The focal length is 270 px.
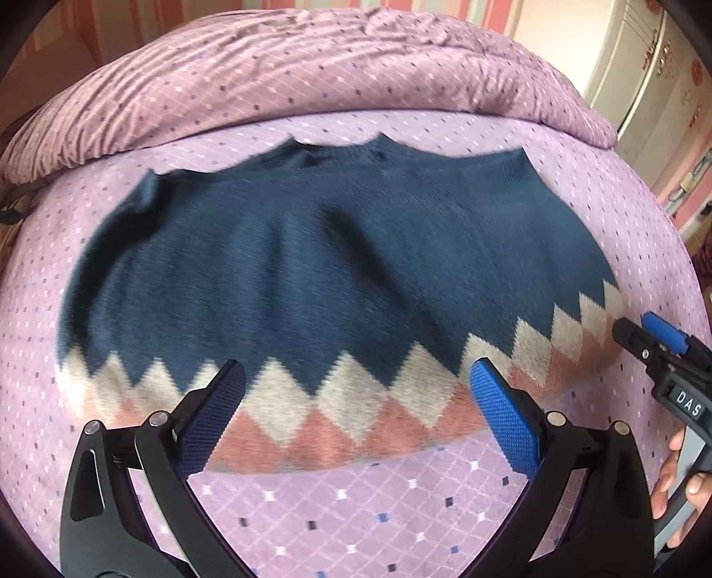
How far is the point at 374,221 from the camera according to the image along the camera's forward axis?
0.224 metres

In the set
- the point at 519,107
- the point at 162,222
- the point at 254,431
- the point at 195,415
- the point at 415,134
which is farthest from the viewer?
the point at 519,107

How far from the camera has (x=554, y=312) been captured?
0.593ft

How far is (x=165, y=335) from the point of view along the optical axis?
163 millimetres

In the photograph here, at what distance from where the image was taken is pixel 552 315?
17.9 cm

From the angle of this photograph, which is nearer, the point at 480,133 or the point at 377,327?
the point at 377,327

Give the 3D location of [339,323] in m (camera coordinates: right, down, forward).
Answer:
(-0.010, 0.023, 0.169)

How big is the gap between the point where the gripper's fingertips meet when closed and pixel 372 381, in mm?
34

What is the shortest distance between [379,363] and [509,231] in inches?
6.37

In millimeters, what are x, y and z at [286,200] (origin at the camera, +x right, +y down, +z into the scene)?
(-61, -75, 230)

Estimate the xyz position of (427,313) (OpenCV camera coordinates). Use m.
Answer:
(0.049, 0.019, 0.183)

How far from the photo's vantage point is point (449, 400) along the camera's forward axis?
15.2 centimetres

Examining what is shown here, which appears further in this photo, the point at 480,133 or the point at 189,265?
the point at 480,133

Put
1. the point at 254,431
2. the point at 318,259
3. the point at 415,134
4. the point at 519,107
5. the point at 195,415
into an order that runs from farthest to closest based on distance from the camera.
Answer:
1. the point at 519,107
2. the point at 415,134
3. the point at 318,259
4. the point at 254,431
5. the point at 195,415

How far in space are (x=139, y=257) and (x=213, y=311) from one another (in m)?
0.094

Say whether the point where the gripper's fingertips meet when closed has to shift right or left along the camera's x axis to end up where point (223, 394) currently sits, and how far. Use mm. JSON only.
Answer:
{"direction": "left", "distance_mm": 48}

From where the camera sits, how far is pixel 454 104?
0.415 m

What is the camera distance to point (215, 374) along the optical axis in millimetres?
152

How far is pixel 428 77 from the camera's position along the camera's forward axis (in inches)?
14.18

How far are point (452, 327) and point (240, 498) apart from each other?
202 mm

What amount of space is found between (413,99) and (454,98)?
0.286 ft

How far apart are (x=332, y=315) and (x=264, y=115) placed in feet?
1.209

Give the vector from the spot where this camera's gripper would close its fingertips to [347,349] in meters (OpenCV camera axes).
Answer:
(-0.004, 0.003, 0.031)

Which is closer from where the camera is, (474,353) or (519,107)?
(474,353)

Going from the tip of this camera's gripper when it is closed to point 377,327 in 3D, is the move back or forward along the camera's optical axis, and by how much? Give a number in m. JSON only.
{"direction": "forward", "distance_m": 0.038}

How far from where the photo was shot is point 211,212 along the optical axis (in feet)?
0.751

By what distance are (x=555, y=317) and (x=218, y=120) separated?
0.506 metres
